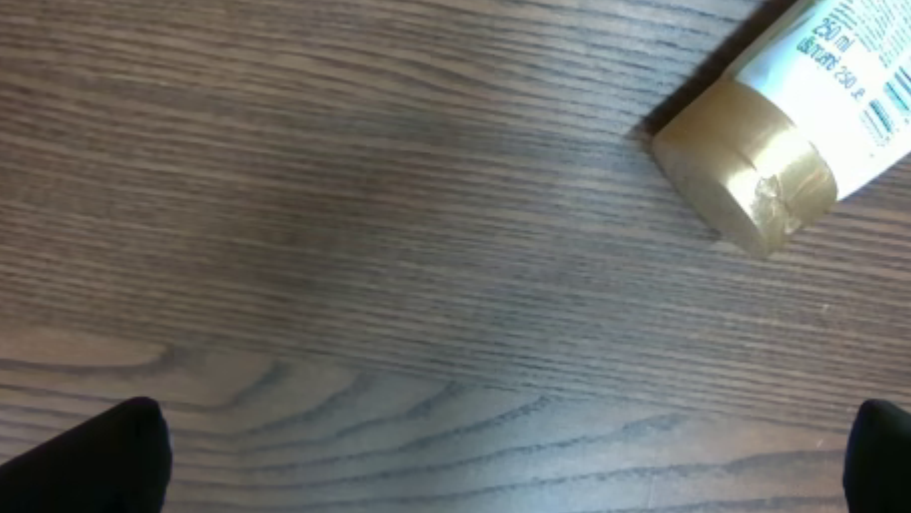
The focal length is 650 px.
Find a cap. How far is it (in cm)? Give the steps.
Position in the image: (749, 173)
Opposite edges: (690, 104), (799, 227)
Size in the image = √((799 − 690)² + (227 − 104)²) = 164 px
Actual size ≈ 4.5 cm
Distance from the camera = focal length × actual size ÷ size in the image = 650 × 4.5 ÷ 164 = 17.8 cm
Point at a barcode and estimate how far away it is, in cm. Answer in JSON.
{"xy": [909, 87], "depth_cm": 17.1}
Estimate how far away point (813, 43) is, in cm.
17.2
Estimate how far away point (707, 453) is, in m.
0.234
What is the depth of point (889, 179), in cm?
21.6
